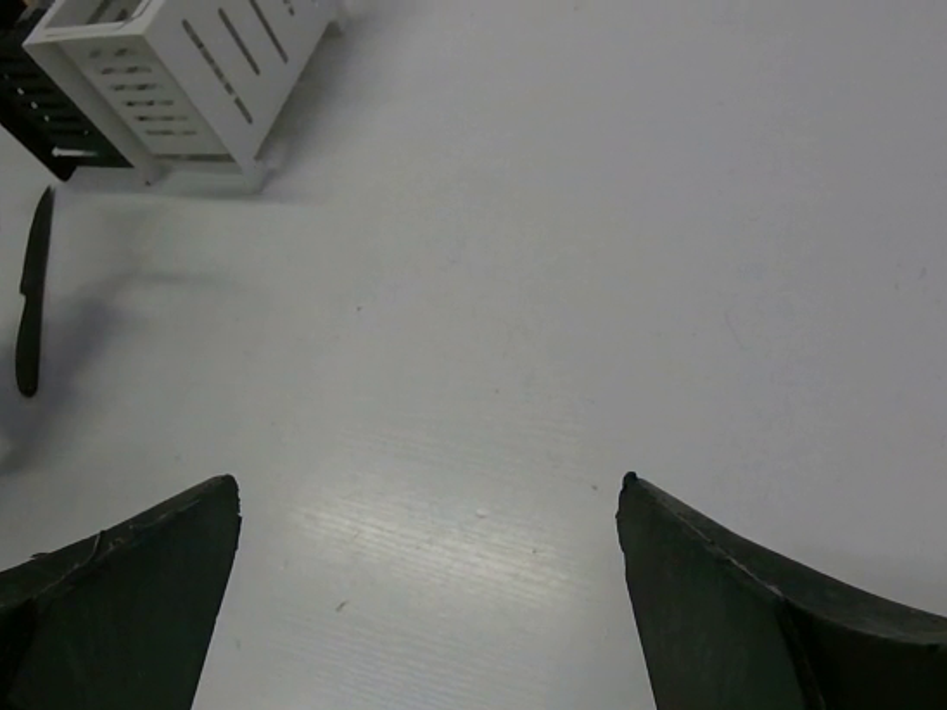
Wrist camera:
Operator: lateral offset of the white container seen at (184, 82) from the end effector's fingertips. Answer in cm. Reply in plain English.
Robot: The lateral move that lines the hand up with the white container is 16.2 centimetres to the left.
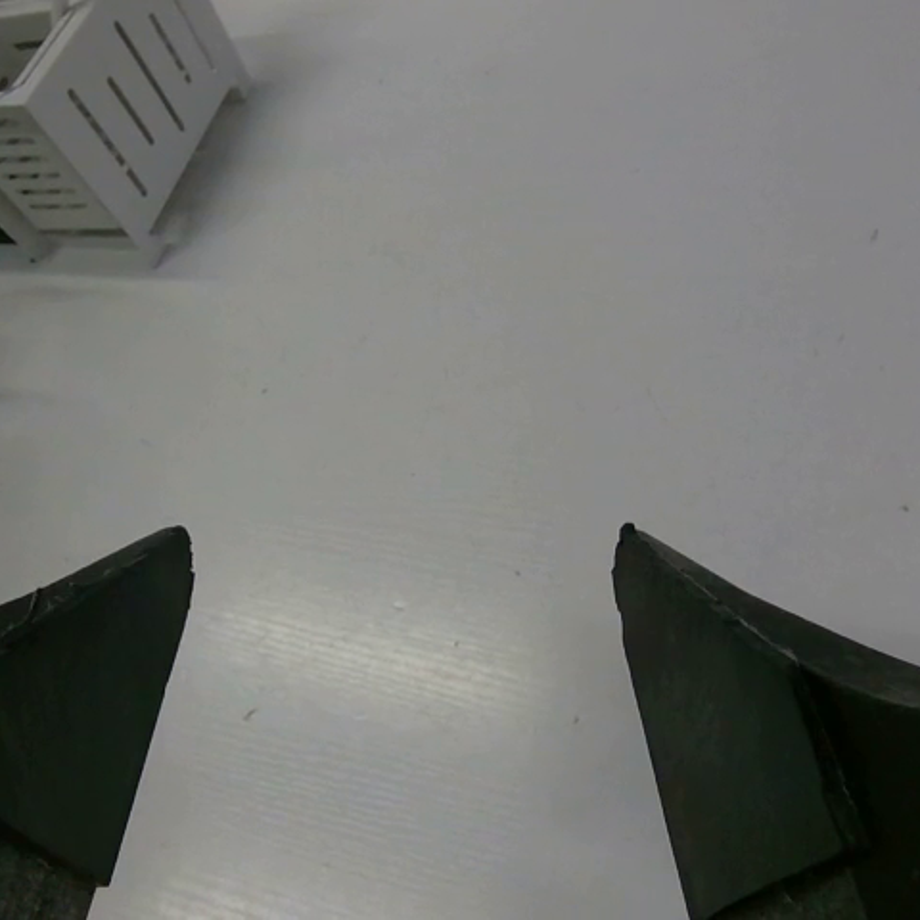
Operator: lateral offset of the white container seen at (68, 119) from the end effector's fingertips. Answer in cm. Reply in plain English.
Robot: The lateral move that lines the hand up with the white container is 20.2 centimetres to the left.
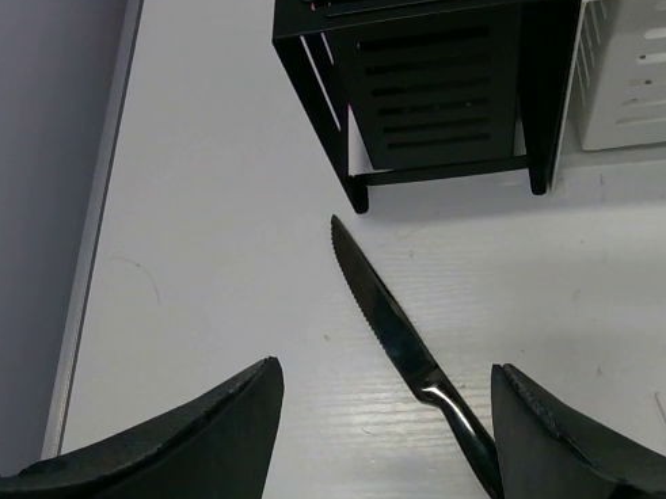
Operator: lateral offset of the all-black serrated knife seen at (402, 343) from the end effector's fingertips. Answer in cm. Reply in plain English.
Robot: The lateral move that lines the hand up with the all-black serrated knife seen at (402, 343) is 0.3 centimetres to the right.
